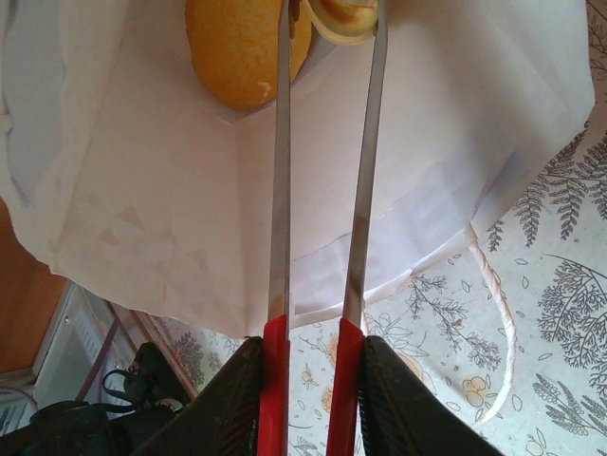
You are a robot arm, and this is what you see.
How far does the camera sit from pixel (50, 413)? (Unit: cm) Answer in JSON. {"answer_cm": 27.6}
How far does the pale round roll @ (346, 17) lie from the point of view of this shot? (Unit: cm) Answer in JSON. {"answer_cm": 15.9}
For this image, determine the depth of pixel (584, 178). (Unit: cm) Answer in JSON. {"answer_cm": 20.2}
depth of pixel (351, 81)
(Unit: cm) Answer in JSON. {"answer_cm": 24.9}
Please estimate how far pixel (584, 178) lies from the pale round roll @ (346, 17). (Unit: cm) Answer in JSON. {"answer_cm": 15.7}
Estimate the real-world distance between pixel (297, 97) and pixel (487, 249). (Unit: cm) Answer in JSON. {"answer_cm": 16.6}
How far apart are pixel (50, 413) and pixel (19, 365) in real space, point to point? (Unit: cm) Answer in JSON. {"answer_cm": 41.6}
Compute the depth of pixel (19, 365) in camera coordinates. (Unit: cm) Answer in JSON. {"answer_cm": 58.6}
